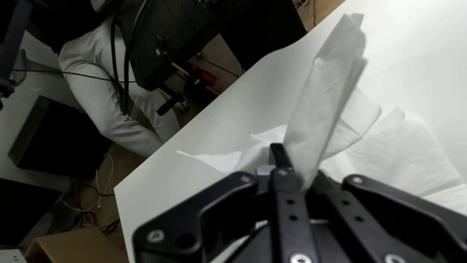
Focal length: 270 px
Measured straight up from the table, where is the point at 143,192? about 0.0 inches
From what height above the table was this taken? about 16.7 inches
